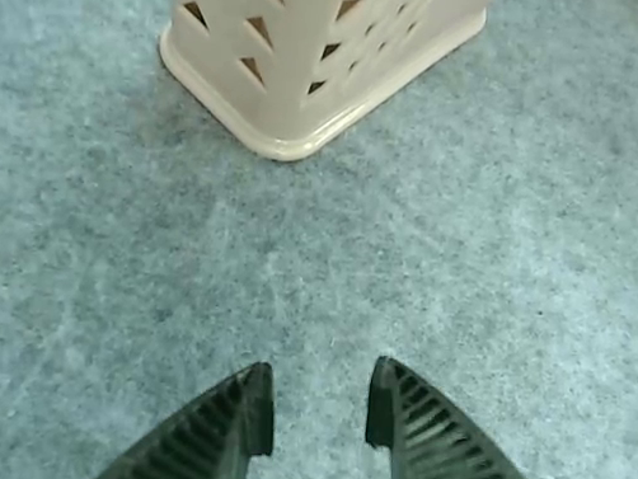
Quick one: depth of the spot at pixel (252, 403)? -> roughly 0.114 m
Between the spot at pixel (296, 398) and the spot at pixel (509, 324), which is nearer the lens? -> the spot at pixel (296, 398)
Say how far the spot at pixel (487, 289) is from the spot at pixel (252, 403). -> roughly 0.112 m
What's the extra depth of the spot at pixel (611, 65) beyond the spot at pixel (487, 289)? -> roughly 0.077 m
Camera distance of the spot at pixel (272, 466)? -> roughly 0.156 m
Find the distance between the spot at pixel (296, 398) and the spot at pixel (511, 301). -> roughly 0.085 m
